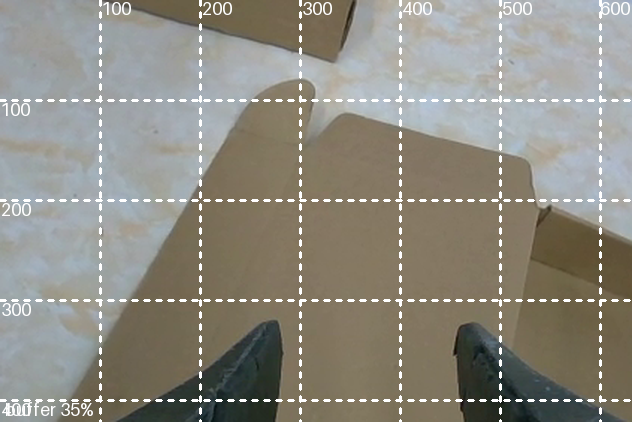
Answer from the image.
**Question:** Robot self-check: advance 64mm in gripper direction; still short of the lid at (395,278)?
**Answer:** yes

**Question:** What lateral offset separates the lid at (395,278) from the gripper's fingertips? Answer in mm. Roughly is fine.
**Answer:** right 12mm

